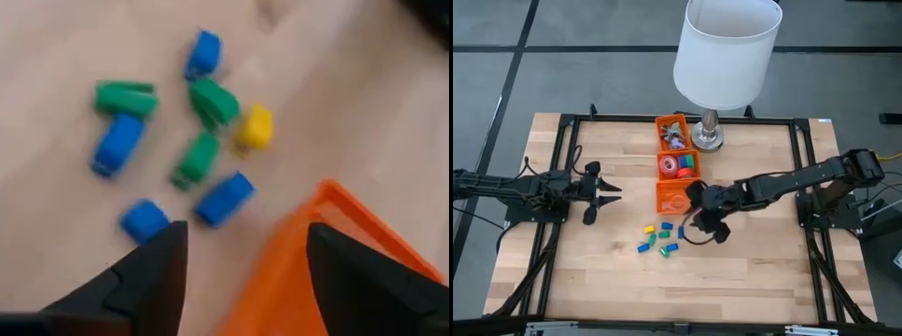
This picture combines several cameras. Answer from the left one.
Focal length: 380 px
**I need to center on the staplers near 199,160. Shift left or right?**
Looks like left.

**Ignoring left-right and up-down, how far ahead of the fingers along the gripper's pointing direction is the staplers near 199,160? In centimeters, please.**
12.5 centimeters forward.

